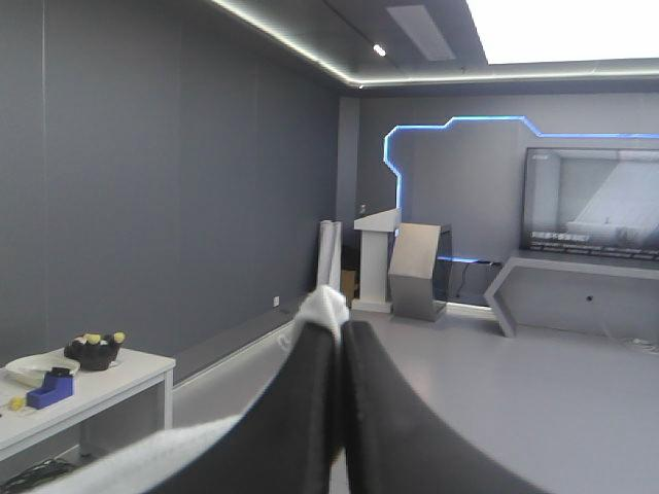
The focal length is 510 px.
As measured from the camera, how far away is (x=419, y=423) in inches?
3.13

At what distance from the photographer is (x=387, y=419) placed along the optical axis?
7.8cm

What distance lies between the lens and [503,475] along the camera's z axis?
61 millimetres

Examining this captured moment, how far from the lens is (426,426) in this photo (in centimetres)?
7.8

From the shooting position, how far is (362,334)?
113 millimetres

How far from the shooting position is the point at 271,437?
73mm

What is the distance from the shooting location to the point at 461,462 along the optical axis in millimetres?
66

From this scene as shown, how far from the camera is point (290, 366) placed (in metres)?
0.09

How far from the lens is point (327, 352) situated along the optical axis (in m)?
0.10
